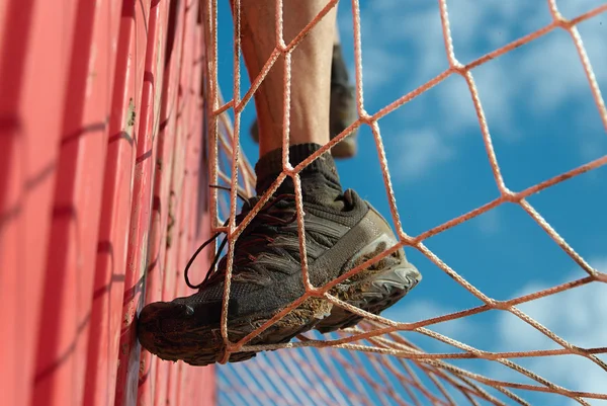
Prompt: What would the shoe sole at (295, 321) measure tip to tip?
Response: 0.9 ft.

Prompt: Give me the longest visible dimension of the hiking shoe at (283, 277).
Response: 0.9 ft.

